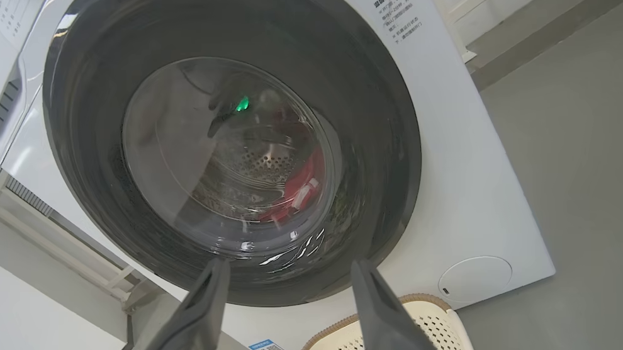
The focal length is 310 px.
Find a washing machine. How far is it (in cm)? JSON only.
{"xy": [252, 128], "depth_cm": 43.4}
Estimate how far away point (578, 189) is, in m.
0.522
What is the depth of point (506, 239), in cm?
42.0
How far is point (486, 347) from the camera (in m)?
0.466
